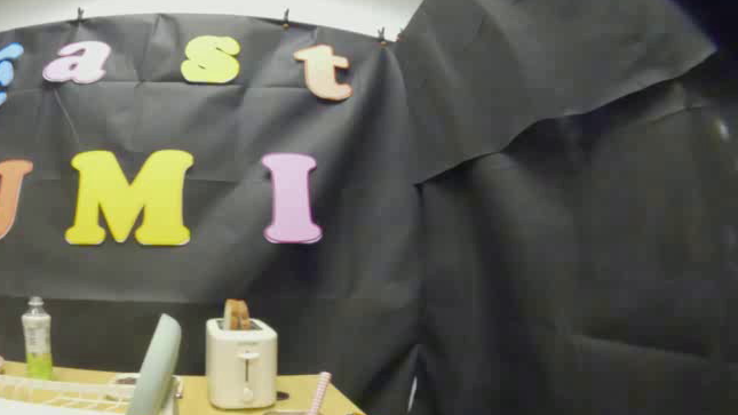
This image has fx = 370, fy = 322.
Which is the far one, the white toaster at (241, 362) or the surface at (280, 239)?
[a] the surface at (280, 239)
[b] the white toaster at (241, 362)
a
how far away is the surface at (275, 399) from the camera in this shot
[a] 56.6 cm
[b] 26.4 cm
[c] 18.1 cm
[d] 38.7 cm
a
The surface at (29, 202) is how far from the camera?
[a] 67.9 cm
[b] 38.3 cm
a
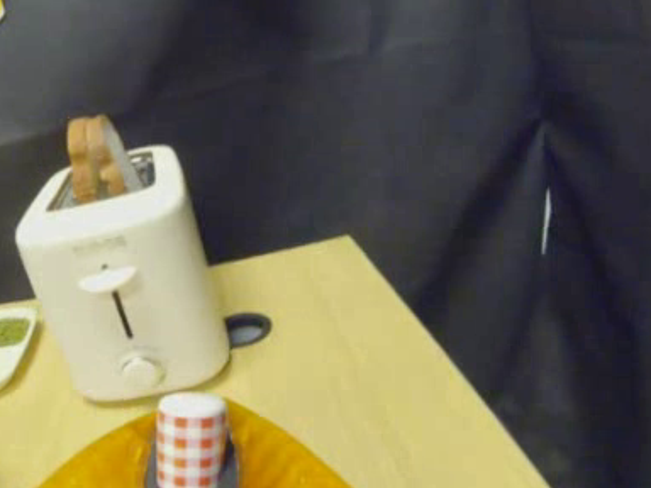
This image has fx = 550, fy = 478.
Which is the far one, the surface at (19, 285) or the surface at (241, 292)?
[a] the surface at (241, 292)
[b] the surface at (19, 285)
b
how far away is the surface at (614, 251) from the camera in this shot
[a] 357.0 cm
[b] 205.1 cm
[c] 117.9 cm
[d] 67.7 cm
d
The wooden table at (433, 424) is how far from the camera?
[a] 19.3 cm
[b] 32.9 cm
b
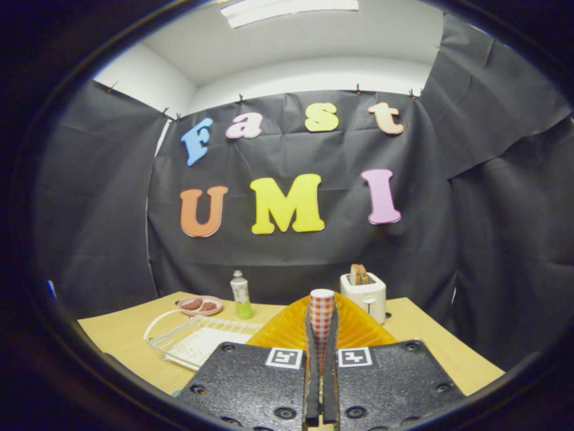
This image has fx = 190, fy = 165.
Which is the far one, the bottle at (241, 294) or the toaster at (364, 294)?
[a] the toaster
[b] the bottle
b
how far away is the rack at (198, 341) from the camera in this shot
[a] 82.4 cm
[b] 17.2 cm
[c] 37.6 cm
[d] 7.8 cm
c
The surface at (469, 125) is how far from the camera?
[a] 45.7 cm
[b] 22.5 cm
a
